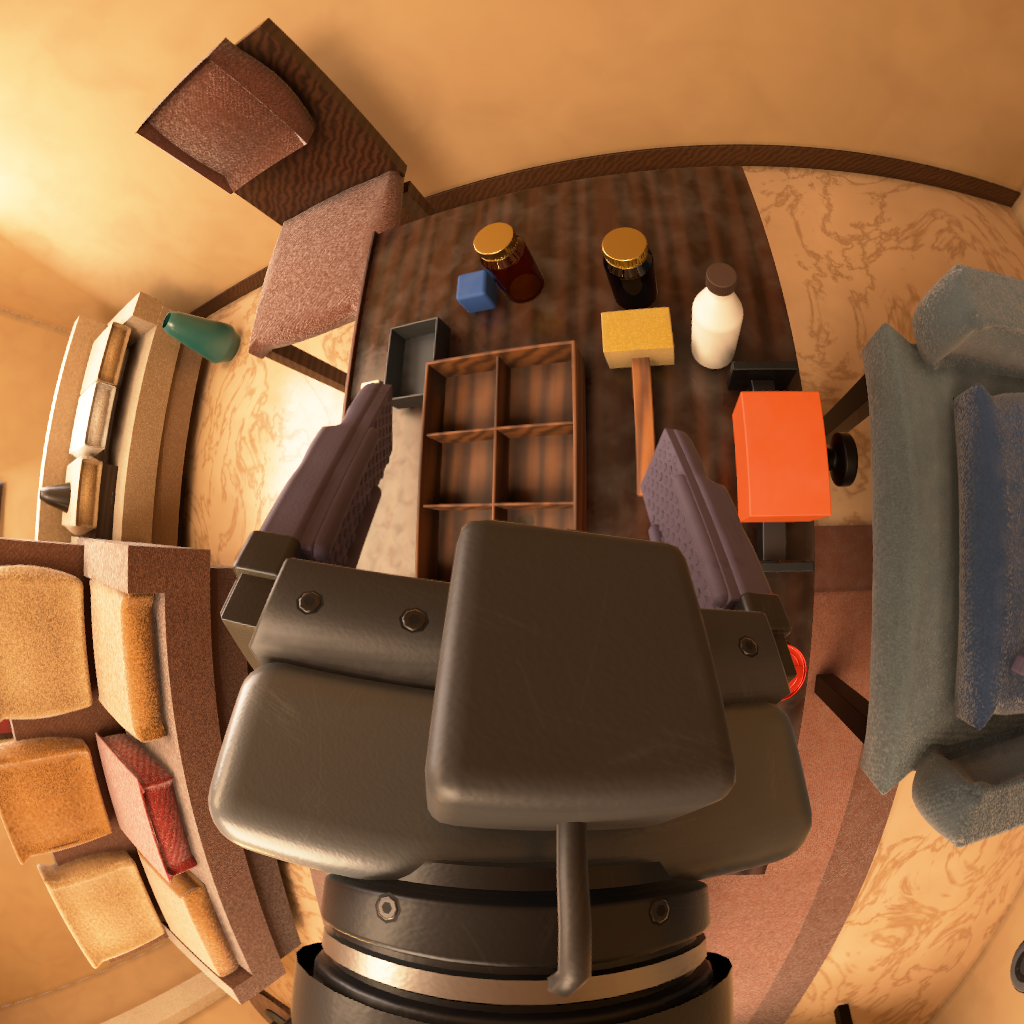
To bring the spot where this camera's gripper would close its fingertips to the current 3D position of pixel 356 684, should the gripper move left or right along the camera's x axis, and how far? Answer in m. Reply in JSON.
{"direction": "left", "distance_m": 0.028}

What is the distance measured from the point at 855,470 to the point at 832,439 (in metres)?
0.050

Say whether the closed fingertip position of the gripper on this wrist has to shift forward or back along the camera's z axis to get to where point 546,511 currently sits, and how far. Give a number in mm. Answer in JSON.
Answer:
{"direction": "forward", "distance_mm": 433}

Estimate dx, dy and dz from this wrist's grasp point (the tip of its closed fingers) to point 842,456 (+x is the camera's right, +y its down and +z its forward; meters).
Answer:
(0.342, -0.032, 0.221)

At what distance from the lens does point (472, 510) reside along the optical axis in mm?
628

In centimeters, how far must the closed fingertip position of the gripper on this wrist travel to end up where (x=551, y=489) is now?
43.6

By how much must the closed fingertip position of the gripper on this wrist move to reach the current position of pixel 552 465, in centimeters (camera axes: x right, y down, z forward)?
(4.9, -3.5, 43.6)

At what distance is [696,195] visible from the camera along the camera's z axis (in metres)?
0.551

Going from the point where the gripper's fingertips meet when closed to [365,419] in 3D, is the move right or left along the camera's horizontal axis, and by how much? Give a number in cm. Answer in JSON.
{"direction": "left", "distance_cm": 4.8}

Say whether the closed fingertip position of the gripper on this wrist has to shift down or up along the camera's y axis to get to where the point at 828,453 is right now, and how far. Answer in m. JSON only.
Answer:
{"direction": "up", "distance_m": 0.036}

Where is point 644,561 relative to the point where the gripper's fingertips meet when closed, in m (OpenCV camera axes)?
(0.012, 0.033, -0.101)

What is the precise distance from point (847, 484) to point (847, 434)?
0.177 feet

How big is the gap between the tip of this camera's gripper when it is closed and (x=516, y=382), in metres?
0.493

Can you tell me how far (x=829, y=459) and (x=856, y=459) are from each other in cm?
3.2

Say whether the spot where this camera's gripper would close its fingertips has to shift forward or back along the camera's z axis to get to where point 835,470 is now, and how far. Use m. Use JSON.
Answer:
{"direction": "forward", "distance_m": 0.238}

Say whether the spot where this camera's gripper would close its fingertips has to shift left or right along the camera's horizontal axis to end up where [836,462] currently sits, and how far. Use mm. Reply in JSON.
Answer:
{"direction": "right", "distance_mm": 342}

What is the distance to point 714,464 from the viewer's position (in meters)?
0.522

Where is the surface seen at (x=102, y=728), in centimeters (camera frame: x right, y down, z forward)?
(-209.8, 110.9, 140.2)

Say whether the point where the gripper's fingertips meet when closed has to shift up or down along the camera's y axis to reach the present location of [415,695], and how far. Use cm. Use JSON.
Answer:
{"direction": "down", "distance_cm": 5.3}

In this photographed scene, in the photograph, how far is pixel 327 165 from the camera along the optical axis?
1.052m
